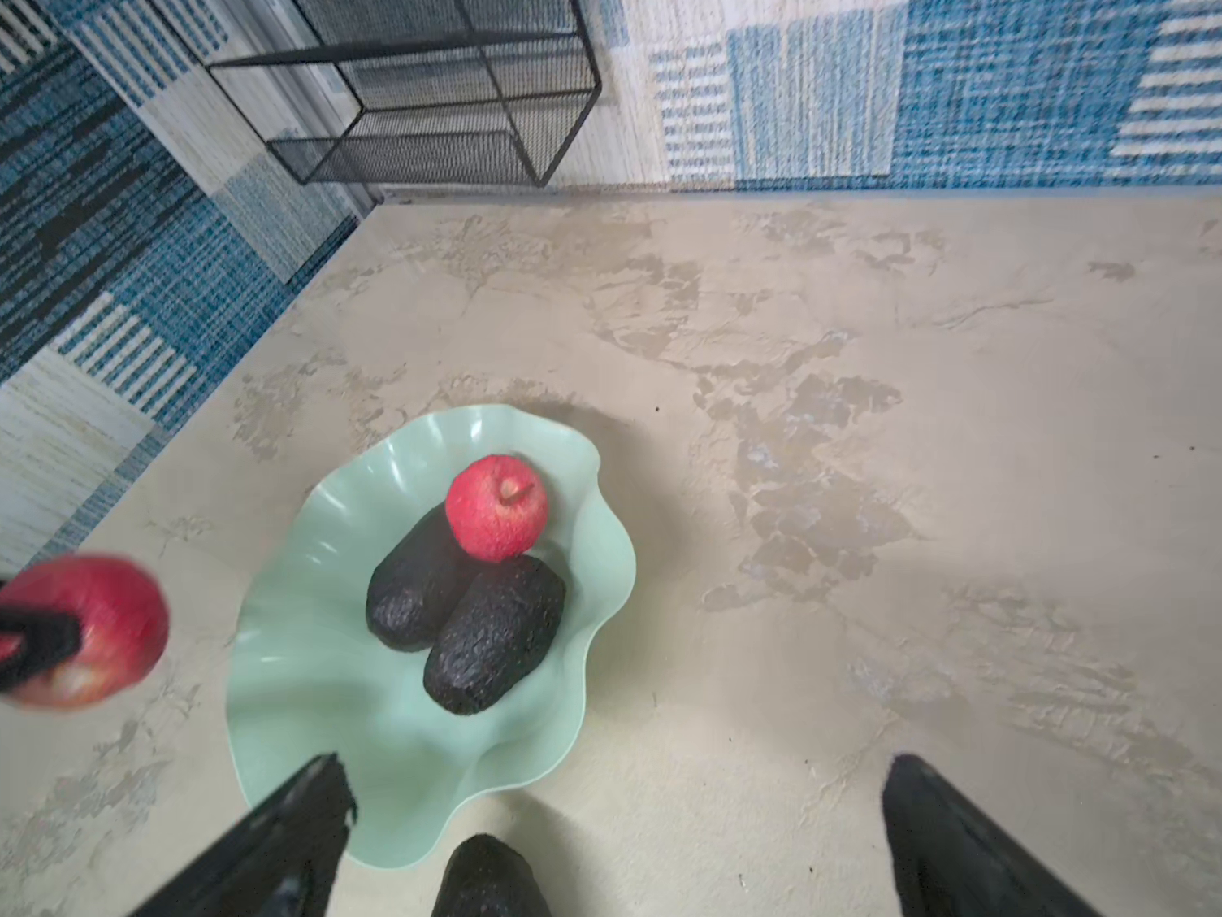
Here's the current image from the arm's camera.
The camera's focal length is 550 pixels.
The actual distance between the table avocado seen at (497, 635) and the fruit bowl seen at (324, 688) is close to 11.9 centimetres.
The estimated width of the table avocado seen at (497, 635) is 5.2 centimetres.
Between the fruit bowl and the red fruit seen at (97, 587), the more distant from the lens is the fruit bowl.
